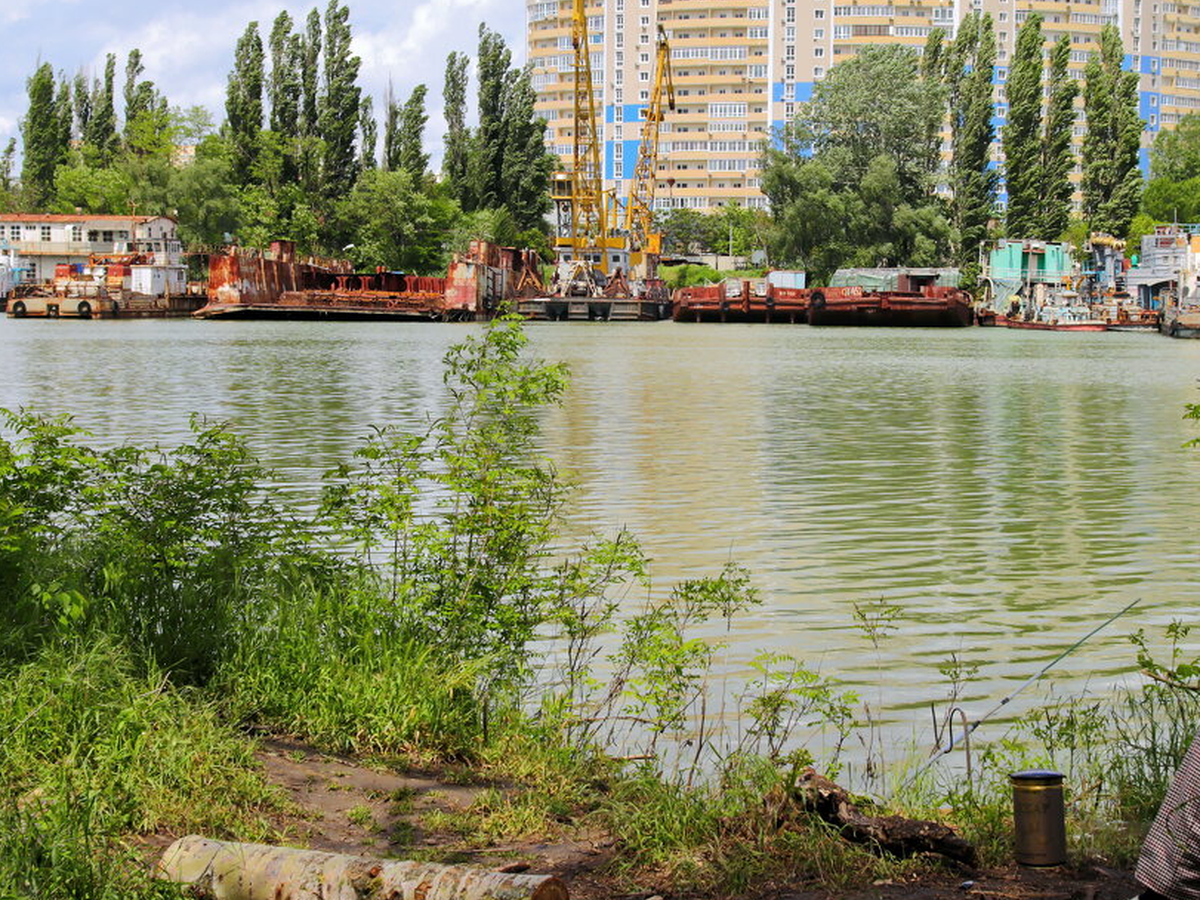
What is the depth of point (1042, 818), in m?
4.820
